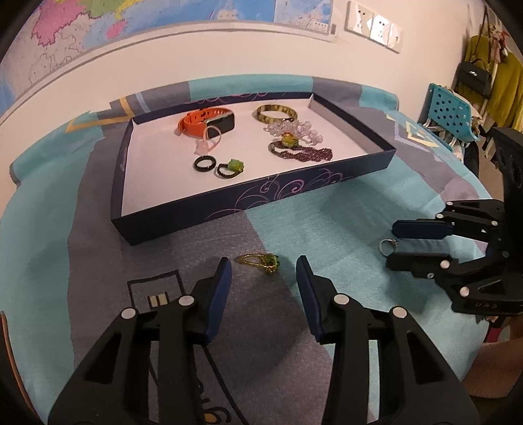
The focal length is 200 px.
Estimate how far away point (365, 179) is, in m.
0.203
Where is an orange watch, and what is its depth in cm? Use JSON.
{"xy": [209, 120], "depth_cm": 20.6}
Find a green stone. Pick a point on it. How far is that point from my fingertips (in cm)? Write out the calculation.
Where the fingertips would meet: pixel (262, 263), depth ≈ 13.1 cm
Green stone: pixel (259, 261), depth ≈ 13.4 cm
Ahead = object depth − fingertip depth = 13.4 − 13.1 = 0.3 cm
Right of the fingertips ≈ -0.2 cm
Down from the fingertips ≈ 0.0 cm
Total distance = √(ahead² + right² + down²) = √(0.3² + (-0.2)² + 0.0²) = 0.4 cm
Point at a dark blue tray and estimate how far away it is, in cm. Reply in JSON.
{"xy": [248, 199], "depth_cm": 15.2}
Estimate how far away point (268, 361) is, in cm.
9.2
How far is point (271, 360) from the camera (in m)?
0.092
